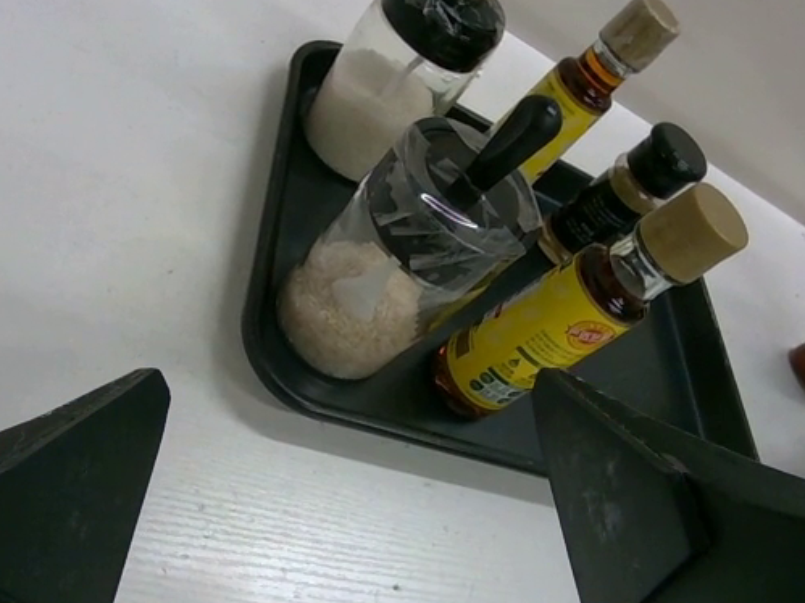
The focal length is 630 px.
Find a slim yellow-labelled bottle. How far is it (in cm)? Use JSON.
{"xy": [584, 303], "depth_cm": 24.6}
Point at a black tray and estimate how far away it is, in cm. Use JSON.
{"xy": [667, 368], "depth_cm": 43.5}
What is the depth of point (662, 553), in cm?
8.4
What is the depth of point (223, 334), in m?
0.27
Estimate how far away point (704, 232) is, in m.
0.21
